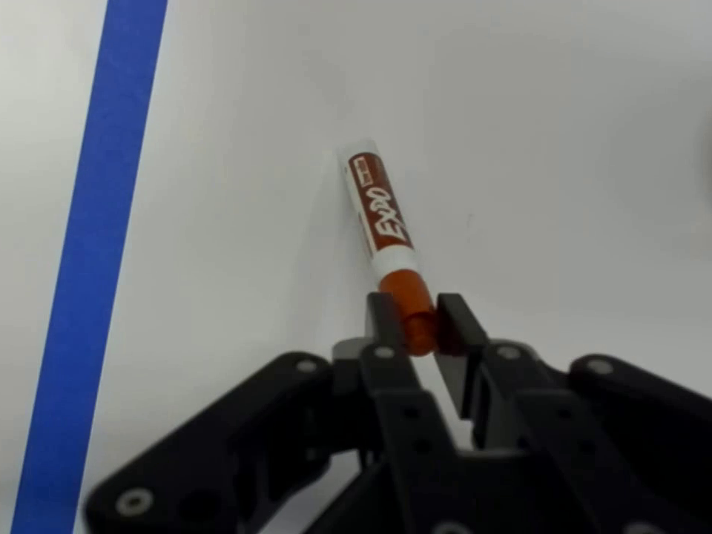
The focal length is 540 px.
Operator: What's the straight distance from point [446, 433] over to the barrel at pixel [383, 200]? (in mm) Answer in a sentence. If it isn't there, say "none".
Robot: Taking depth into account, point [446, 433] and the barrel at pixel [383, 200] are 133 millimeters apart.
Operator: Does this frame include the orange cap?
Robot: Yes.
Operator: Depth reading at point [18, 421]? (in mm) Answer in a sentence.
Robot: As far as I can tell, point [18, 421] is 211 millimeters from the camera.
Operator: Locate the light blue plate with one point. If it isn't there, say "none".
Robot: none
